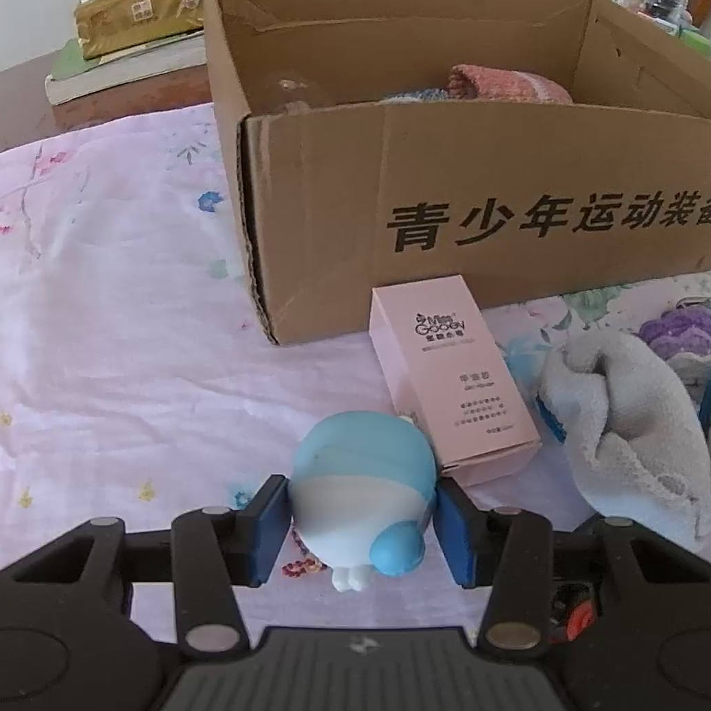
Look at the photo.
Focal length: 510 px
Input: Tell me if the pink carton at (452, 378) would slide into a 2.2cm opening without touching the sides. Answer in JSON.
Output: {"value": false}
Input: Between the pink carton at (452, 378) and the tissue box at (136, 16), which is further from where the shot was taken? Answer in JSON.
Output: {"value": "tissue box"}
Input: Quick one: the open cardboard box at (506, 179) or the pink flowered tablecloth at (25, 352), which is farther out from the camera? Answer in JSON.
Output: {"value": "pink flowered tablecloth"}
